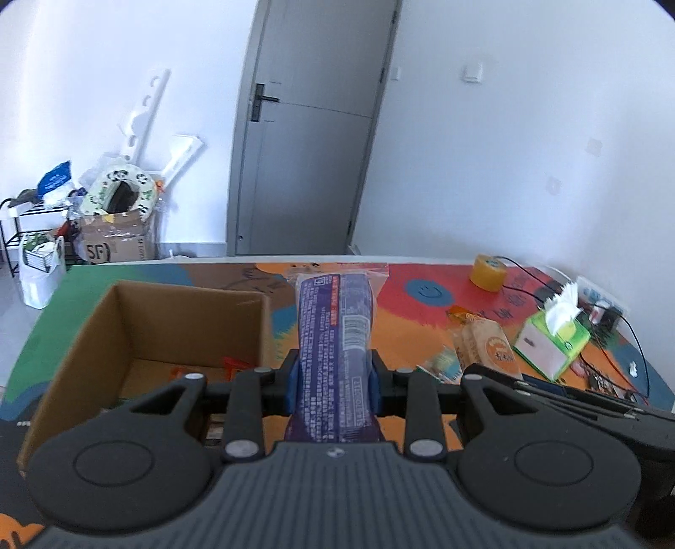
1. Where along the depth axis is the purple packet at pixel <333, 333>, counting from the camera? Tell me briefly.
Roughly 0.140 meters from the viewpoint.
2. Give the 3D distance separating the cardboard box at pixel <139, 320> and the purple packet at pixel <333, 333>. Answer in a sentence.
I'd say 0.224 meters.
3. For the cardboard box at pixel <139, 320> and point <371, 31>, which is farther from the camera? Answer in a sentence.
My answer is point <371, 31>.
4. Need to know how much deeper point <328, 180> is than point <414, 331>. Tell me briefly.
About 1.511 meters.
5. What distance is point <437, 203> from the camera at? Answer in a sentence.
It's 1.343 meters away.
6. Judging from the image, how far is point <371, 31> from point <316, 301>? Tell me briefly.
About 2.060 meters, straight-line.
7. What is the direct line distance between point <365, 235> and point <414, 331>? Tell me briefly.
Around 1.620 meters, point to point.
